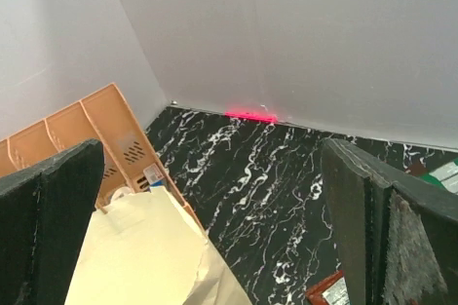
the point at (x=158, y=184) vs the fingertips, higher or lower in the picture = lower
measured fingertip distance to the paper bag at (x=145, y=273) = 345 millimeters
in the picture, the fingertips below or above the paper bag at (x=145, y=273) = above
